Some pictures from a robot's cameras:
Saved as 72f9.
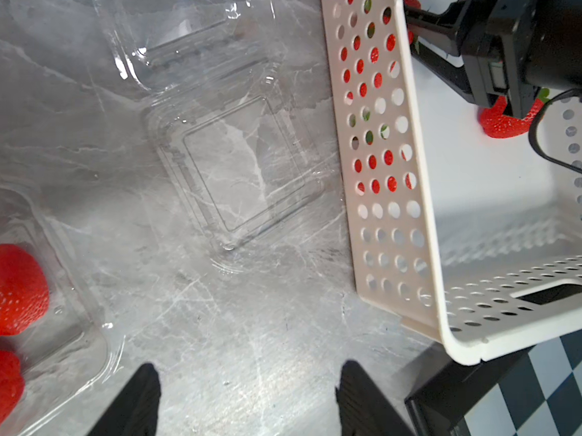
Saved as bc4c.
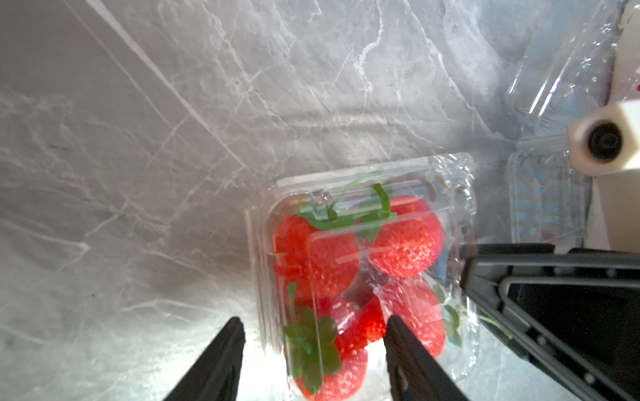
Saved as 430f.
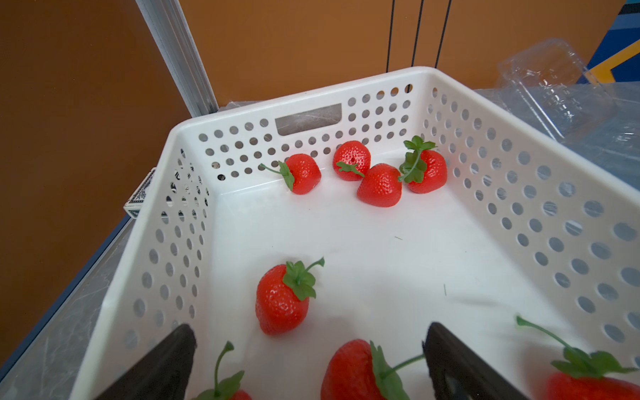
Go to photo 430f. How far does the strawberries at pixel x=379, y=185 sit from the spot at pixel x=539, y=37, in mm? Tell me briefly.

~342 mm

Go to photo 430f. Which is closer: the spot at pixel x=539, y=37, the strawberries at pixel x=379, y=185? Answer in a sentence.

The strawberries at pixel x=379, y=185 are closest.

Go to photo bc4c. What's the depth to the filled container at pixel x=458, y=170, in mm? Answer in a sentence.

It's about 172 mm away.

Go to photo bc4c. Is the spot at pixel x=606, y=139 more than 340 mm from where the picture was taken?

No.

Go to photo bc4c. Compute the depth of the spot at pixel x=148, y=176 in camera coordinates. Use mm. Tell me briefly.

Depth: 107 mm.

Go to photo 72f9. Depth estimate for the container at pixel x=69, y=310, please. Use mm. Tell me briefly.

Around 182 mm.

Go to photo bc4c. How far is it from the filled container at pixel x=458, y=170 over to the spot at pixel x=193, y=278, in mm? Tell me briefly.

Just about 172 mm.

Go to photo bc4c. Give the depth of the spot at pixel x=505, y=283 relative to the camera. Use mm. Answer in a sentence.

The camera is 113 mm from the spot at pixel x=505, y=283.

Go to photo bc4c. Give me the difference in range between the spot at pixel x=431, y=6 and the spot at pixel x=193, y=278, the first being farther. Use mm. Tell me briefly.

Looks like 38 mm.

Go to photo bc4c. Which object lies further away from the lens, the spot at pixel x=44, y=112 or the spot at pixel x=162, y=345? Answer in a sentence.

The spot at pixel x=162, y=345 sits farther back.

